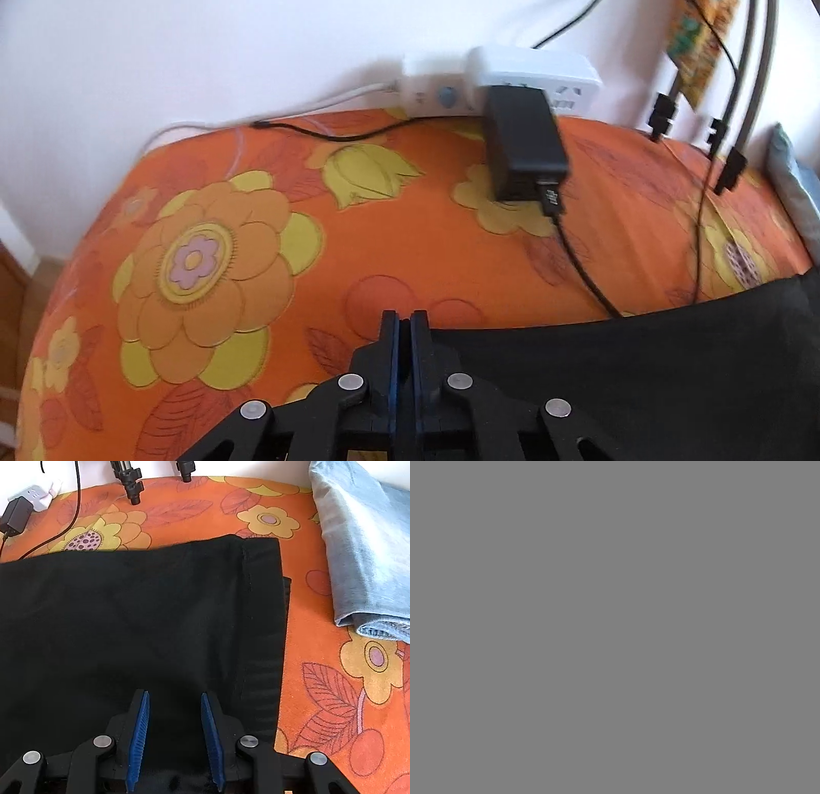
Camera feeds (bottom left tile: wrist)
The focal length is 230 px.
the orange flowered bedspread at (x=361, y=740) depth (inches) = 4.5
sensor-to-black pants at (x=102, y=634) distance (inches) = 6.1
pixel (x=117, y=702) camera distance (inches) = 5.3
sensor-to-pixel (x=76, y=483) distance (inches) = 13.1
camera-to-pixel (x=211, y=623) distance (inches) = 6.0
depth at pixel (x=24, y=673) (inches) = 5.7
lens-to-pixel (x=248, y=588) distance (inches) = 6.4
